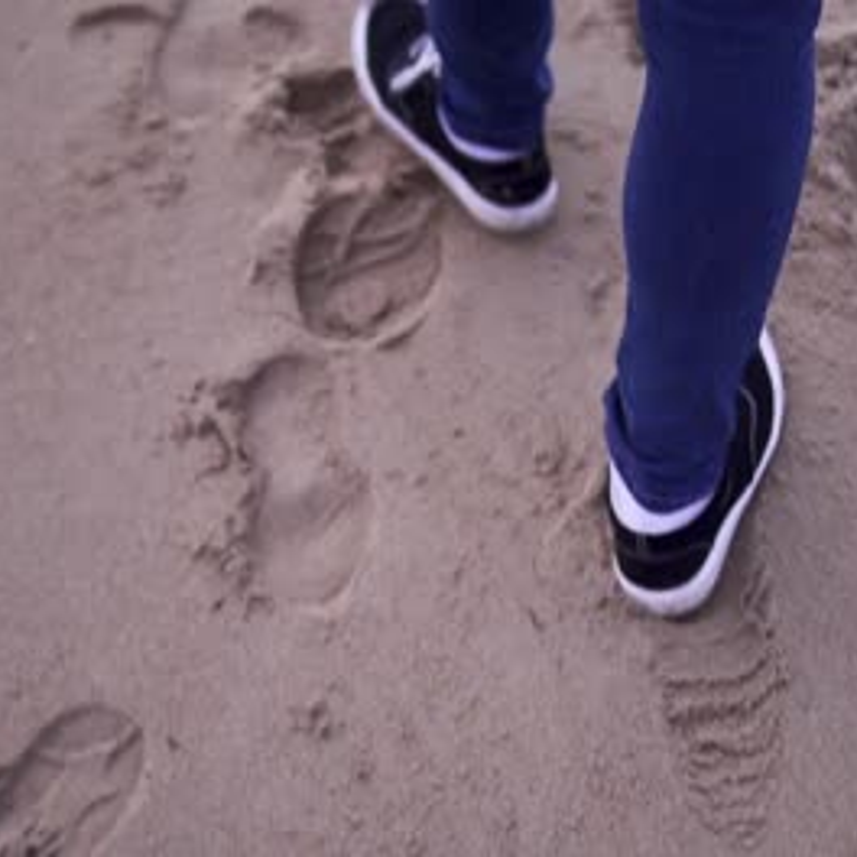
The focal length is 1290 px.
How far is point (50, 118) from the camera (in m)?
1.292
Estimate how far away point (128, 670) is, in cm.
103.6
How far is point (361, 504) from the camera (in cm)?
109.1
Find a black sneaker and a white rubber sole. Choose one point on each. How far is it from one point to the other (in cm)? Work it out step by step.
Black sneaker: at (712, 530), depth ≈ 102.1 cm
White rubber sole: at (732, 521), depth ≈ 104.2 cm
Offset in the image plane ≈ 2.0 cm
Depth offset = 104.2 - 102.1 = 2.1 cm
Distance = √(offset in the image plane² + depth offset²) = √(2.0² + 2.1²) = 2.9 cm
